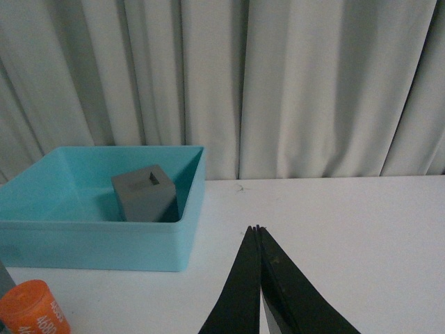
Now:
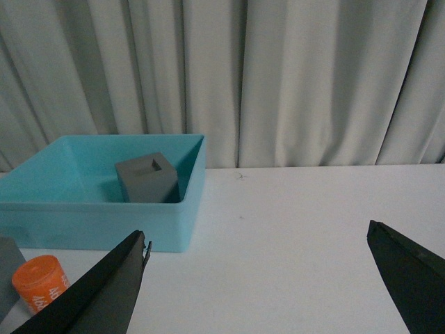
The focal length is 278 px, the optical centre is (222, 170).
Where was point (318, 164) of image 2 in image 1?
[321, 175]
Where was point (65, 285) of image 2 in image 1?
[55, 312]
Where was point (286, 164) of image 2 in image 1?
[288, 176]
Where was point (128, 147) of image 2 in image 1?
[126, 158]
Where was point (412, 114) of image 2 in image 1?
[418, 124]
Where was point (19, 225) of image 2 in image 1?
[8, 244]
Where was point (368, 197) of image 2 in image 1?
[374, 210]
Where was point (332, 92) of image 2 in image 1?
[336, 102]
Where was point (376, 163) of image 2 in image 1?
[381, 175]
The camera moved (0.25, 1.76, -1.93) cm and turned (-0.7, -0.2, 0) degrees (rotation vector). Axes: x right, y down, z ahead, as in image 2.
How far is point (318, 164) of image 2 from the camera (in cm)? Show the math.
Match in image 1: (321, 175)
Lens distortion: small
With the camera's turn undone = (321, 175) rotated by (0.7, 0.2, 0) degrees = (322, 172)
Shift in y = 172 − 164 = 8 px, too small to triangulate
Estimated depth ≈ 66.9 cm
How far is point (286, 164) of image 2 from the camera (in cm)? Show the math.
Match in image 1: (288, 176)
Lens distortion: small
With the camera's turn undone = (288, 176) rotated by (0.7, 0.2, 0) degrees = (289, 173)
Shift in y = 173 − 164 = 9 px, too small to triangulate
Estimated depth ≈ 66.6 cm
